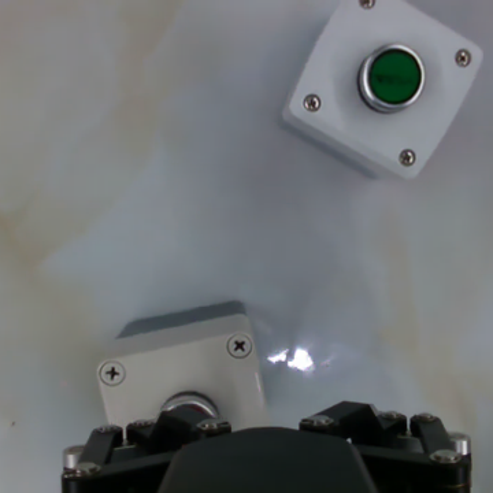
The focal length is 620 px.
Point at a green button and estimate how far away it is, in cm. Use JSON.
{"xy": [396, 70], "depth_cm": 28.1}
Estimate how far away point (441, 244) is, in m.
0.38
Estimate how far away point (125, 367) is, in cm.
29.0
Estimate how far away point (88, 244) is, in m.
0.36
